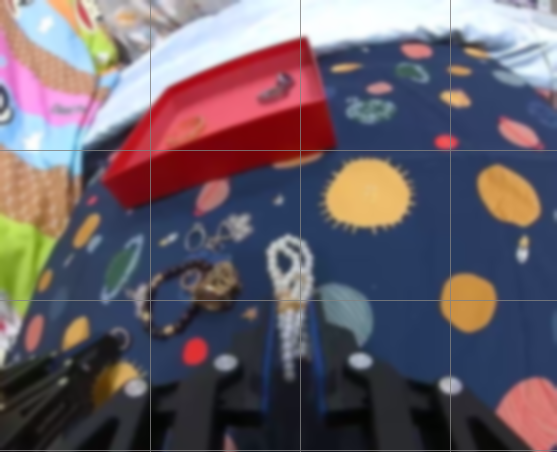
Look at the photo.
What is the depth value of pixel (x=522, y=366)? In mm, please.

99 millimeters.

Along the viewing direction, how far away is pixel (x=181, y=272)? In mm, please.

Close to 220 millimeters.

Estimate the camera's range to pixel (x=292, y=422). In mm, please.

128 millimeters, roughly.

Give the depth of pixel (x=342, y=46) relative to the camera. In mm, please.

Approximately 377 millimeters.

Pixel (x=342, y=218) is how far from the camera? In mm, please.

Depth: 201 millimeters.

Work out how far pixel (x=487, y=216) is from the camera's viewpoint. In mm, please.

Looks like 159 millimeters.

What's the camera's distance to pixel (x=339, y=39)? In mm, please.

About 375 millimeters.

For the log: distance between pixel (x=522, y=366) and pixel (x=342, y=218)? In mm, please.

About 152 millimeters.

